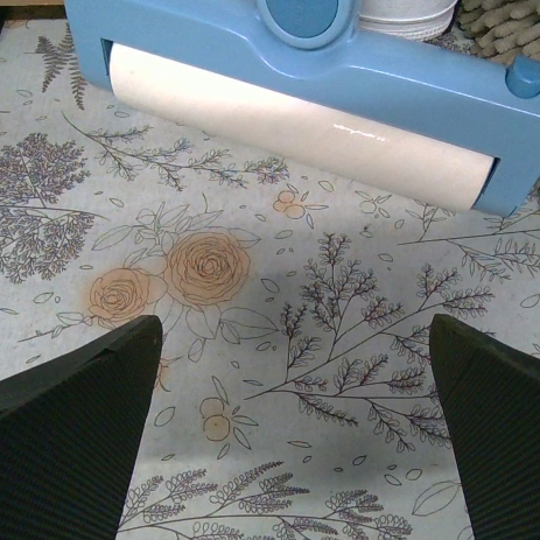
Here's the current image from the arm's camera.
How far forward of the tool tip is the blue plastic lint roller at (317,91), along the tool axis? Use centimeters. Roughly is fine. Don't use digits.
ten centimetres
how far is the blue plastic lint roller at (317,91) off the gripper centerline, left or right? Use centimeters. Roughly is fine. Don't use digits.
one centimetre to the right
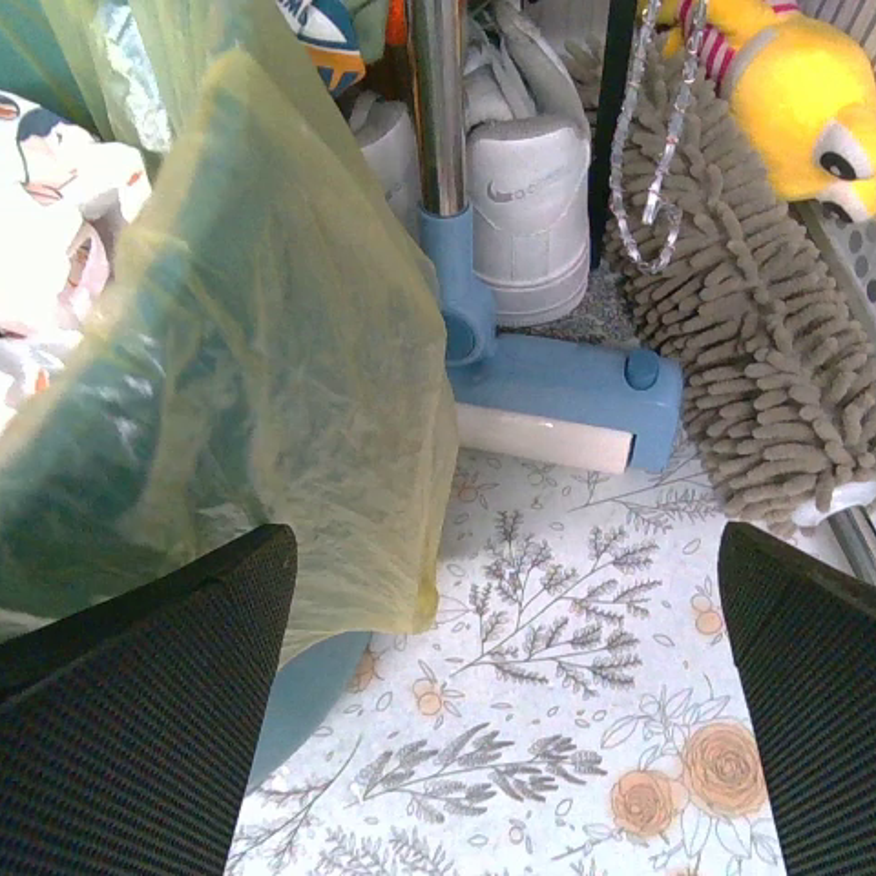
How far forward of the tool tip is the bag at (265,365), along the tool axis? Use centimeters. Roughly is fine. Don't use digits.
two centimetres
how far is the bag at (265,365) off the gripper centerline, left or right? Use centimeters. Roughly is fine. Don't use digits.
five centimetres to the left
